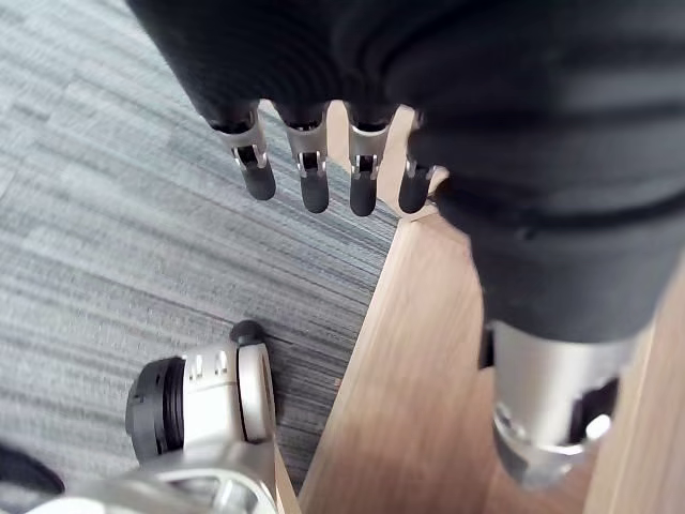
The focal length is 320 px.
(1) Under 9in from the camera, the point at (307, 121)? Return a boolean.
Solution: True
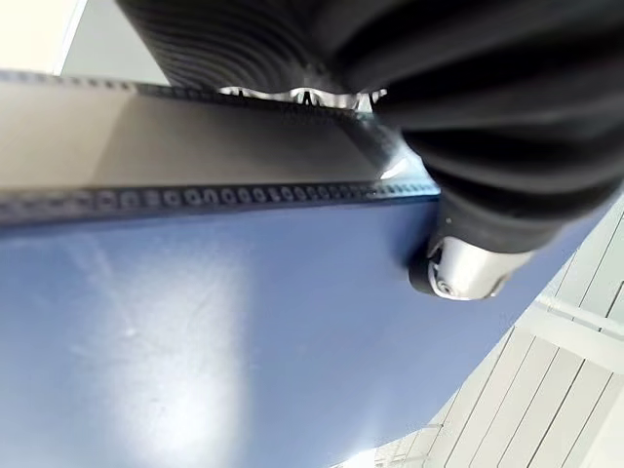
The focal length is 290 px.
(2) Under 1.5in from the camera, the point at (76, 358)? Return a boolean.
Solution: False
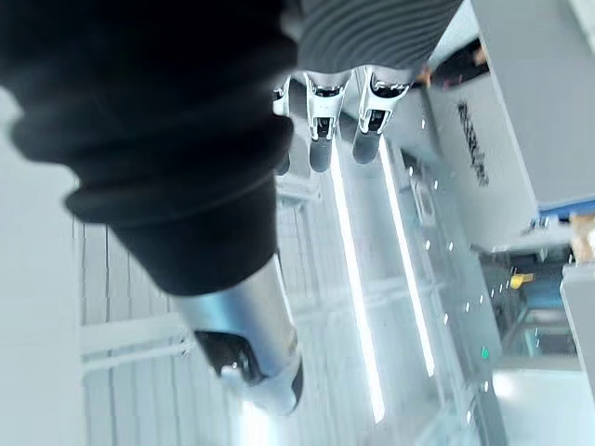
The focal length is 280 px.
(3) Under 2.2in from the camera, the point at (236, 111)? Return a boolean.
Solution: False
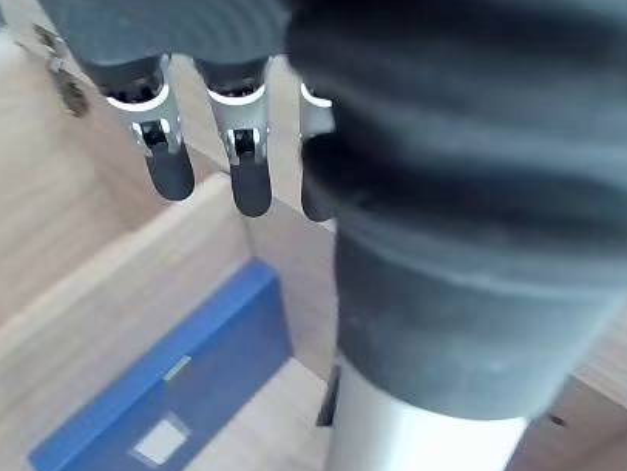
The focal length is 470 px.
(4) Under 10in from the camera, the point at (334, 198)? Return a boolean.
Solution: True
